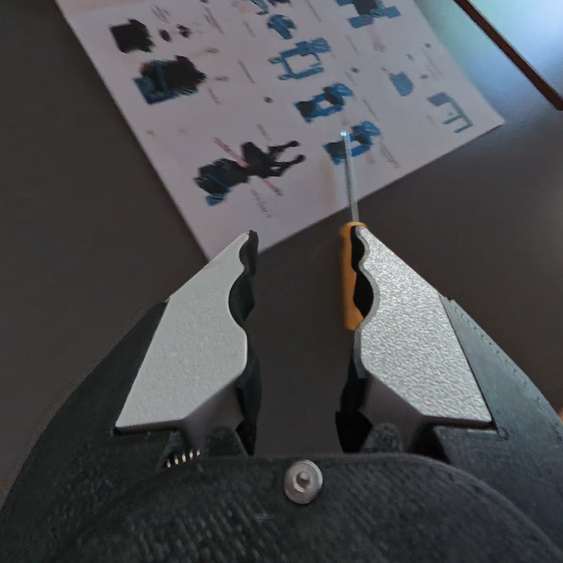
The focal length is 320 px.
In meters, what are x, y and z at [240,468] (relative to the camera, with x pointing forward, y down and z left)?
(0.055, 0.030, 0.006)

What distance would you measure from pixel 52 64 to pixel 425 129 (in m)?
0.27

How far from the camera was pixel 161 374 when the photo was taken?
0.08 metres

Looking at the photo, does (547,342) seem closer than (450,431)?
No

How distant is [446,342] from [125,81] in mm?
248

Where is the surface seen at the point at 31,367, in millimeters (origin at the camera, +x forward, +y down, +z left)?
(171, 41, 121)

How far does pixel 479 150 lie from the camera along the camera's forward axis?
0.828 feet

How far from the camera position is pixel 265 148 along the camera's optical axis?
220 mm

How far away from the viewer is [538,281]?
0.23 m

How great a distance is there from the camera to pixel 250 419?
6.97 inches

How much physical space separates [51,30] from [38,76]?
3.9 cm

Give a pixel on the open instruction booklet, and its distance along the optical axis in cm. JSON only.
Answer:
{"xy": [241, 44], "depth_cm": 23.5}

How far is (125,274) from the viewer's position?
0.616 feet

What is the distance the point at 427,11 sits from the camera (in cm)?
28.2

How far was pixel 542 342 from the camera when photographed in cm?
22.0

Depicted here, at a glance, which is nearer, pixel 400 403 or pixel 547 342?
pixel 400 403

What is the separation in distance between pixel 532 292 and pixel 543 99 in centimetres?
20.7

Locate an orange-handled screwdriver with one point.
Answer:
[347,280]

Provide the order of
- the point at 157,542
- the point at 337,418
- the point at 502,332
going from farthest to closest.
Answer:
1. the point at 502,332
2. the point at 337,418
3. the point at 157,542
